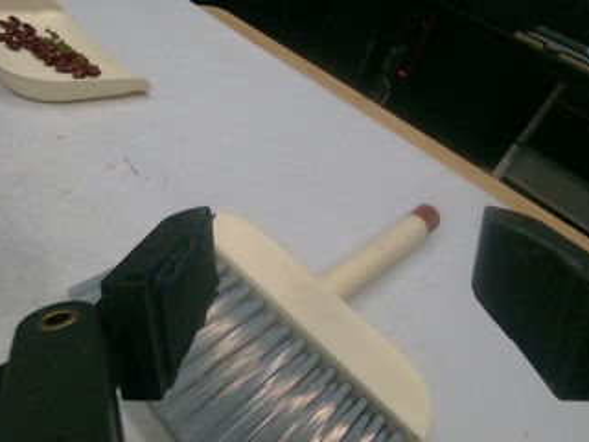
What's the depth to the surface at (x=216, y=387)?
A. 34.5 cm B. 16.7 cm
B
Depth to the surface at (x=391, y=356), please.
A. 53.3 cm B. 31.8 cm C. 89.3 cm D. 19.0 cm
D
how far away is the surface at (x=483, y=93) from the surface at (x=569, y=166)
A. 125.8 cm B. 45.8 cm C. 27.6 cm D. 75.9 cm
B
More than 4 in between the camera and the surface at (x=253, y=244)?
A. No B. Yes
B
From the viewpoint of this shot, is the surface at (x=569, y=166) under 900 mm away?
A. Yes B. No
B
